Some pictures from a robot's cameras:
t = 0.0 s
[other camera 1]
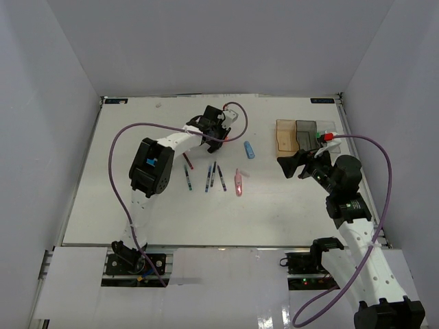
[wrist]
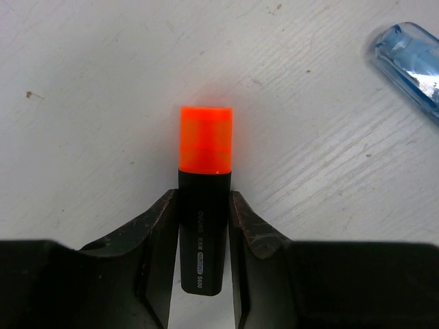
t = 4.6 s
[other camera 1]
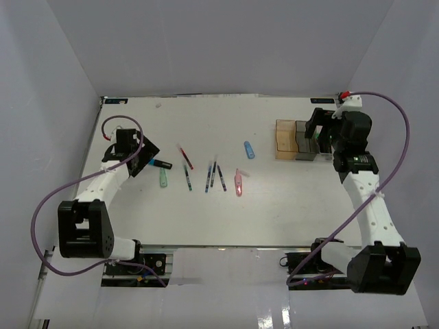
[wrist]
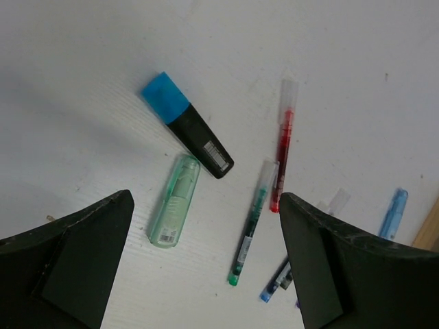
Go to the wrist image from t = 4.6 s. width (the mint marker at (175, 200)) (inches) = 1.0
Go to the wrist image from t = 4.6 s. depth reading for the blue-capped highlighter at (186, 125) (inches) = 8.7
